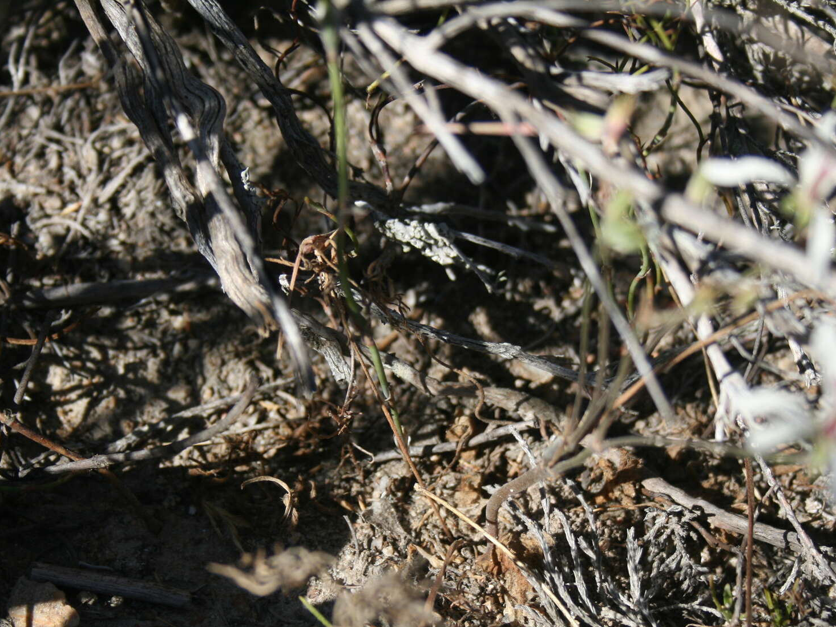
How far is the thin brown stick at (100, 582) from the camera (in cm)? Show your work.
Opposite edges: (30, 569), (189, 601)
True span ≈ 5.3 cm
Span in the image = √((189 - 30)² + (601 - 569)²) = 162 px
Focal length ≈ 1570 px
Distance = focal length · true span / span in the image = 1570 · 5.3 / 162 = 51.4 cm
